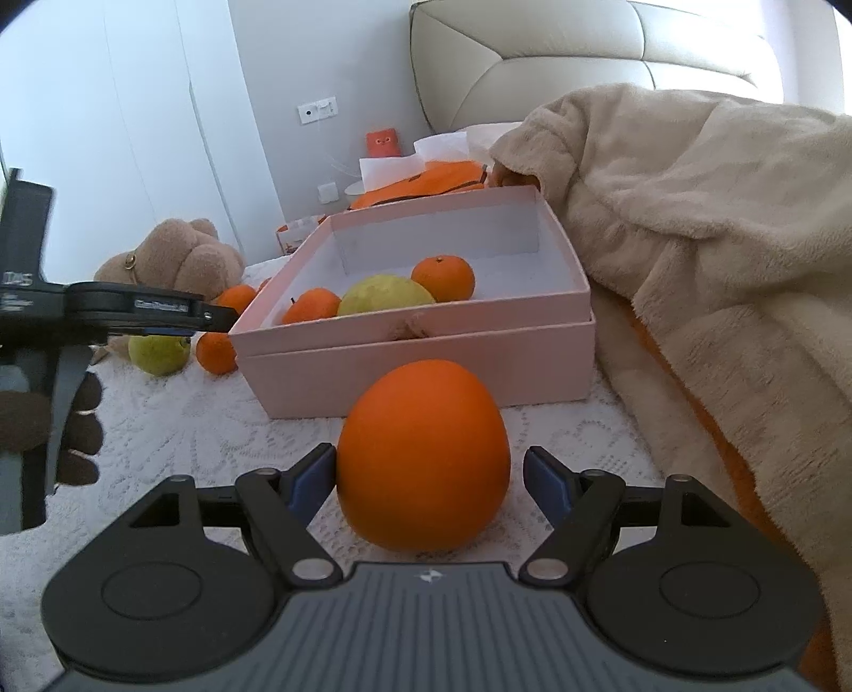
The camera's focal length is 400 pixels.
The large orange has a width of 5.4 cm.
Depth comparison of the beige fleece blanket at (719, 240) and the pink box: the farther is the pink box.
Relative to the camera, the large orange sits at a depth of 10.9 cm.
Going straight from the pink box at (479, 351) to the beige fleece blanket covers 12.1 cm.
